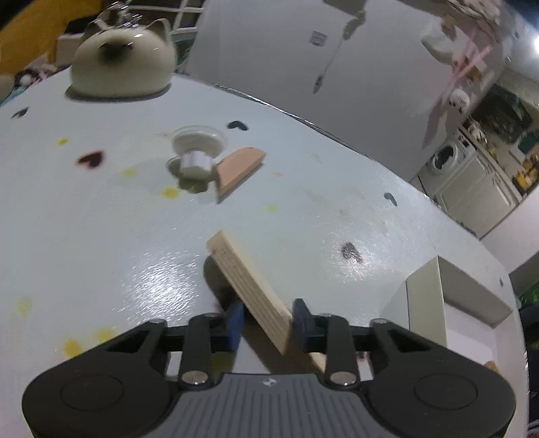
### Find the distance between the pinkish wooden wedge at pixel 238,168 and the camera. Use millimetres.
Approximately 245 millimetres.

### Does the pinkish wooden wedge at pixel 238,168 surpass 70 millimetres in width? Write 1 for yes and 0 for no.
0

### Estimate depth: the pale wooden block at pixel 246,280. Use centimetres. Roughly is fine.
Approximately 15 centimetres.

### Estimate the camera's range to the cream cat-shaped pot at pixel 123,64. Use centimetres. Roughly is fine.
Approximately 23 centimetres.

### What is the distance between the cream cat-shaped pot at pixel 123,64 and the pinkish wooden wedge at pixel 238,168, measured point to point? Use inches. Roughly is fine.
Approximately 9 inches.

